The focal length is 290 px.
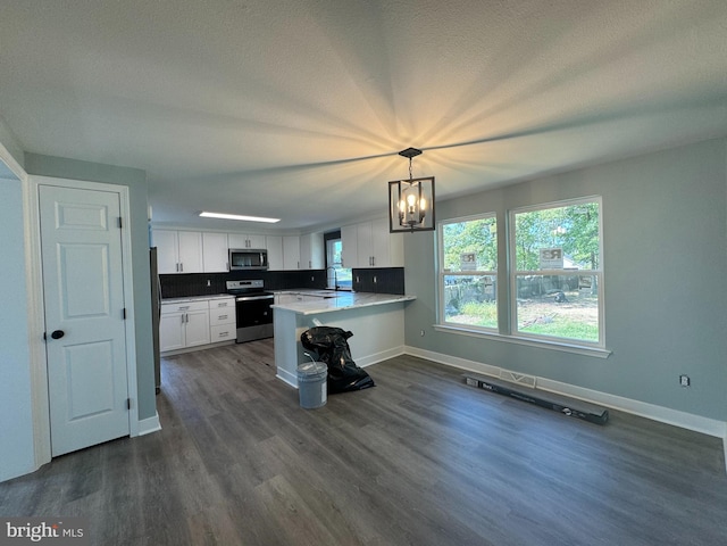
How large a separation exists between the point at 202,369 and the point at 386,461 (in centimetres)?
331

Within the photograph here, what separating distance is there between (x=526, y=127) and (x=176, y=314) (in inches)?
217

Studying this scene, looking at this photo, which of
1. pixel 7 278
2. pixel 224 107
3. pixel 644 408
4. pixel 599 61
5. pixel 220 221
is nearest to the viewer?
pixel 599 61

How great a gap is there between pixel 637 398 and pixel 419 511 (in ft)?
8.02

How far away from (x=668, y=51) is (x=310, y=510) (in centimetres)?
293

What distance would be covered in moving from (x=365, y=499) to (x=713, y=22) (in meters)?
2.81

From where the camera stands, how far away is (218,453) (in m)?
2.32

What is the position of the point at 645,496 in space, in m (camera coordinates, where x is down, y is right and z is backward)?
(1.36, 1.72, -1.79)

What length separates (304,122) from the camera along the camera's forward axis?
1823mm

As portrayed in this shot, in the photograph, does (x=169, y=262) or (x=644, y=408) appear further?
(x=169, y=262)

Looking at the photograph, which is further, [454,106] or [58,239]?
[58,239]

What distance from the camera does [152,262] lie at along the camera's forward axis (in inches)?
141

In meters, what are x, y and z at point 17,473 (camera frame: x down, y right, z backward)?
(1.41, -2.43, -2.07)

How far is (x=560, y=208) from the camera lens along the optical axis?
3199 millimetres

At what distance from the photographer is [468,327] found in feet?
13.4

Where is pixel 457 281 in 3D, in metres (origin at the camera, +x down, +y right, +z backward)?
(0.12, 1.34, -4.21)

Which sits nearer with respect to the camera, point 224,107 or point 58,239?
point 224,107

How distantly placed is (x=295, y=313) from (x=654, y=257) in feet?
11.8

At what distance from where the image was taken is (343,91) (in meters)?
1.52

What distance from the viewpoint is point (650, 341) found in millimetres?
2656

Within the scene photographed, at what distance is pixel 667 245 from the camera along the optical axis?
2545 mm

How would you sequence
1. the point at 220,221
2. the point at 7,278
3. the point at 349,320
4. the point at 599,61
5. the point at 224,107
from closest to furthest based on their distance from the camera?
the point at 599,61 → the point at 224,107 → the point at 7,278 → the point at 349,320 → the point at 220,221

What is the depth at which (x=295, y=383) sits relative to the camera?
3.61m
